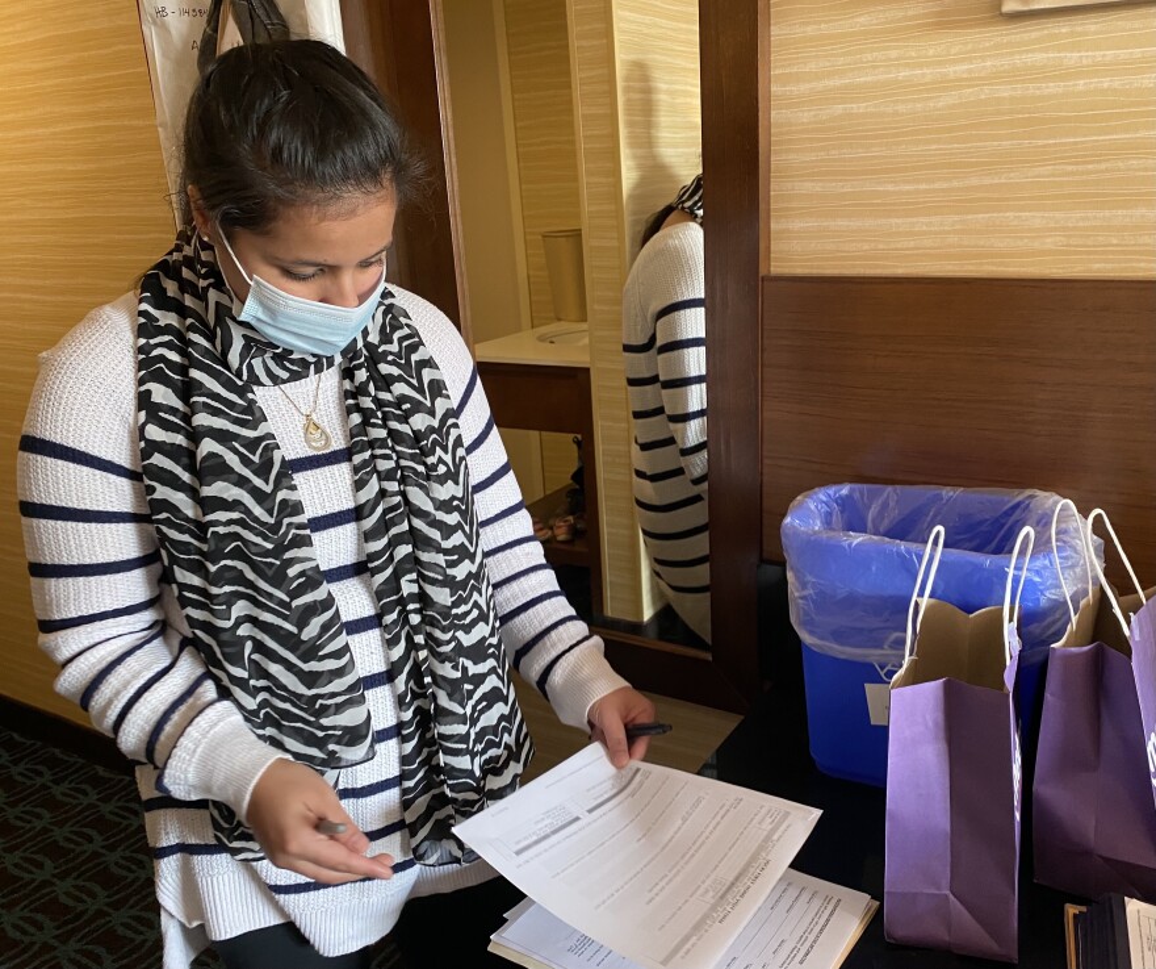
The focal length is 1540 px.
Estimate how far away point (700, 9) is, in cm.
164.6
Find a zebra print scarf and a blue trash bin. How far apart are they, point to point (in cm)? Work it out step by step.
Zebra print scarf: at (279, 568), depth: about 147.2 cm
Blue trash bin: at (879, 587), depth: about 151.5 cm
Offset across the image: about 58.1 cm
Depth offset = 151.5 - 147.2 = 4.3 cm
Total distance = sqrt(offset across the image^2 + depth offset^2) = sqrt(58.1^2 + 4.3^2) = 58.3 cm
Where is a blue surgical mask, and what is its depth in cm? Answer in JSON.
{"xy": [302, 314], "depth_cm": 147.0}
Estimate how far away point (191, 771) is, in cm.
144.1
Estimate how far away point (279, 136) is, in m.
1.399
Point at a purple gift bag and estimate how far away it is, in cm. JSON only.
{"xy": [954, 776], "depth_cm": 134.2}
